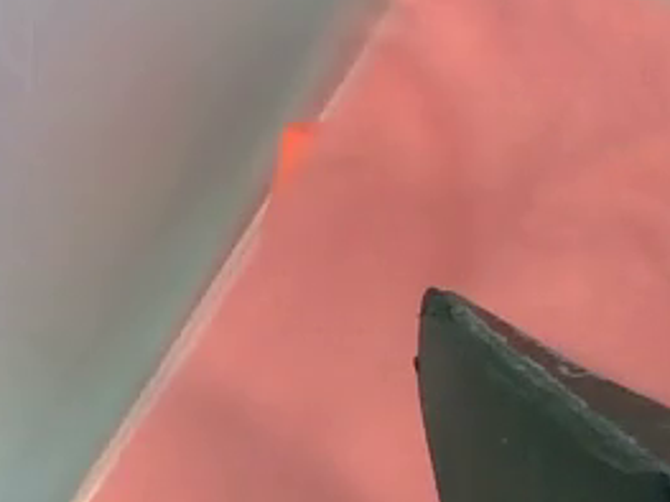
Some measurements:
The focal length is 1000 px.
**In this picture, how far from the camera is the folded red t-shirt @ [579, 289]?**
It's 0.27 m away.

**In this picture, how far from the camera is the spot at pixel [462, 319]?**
It's 0.13 m away.

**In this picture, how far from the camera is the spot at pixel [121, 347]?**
It's 0.36 m away.

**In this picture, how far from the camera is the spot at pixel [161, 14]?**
It's 0.29 m away.

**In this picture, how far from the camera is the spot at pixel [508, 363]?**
It's 0.12 m away.

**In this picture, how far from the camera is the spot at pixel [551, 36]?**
It's 0.31 m away.

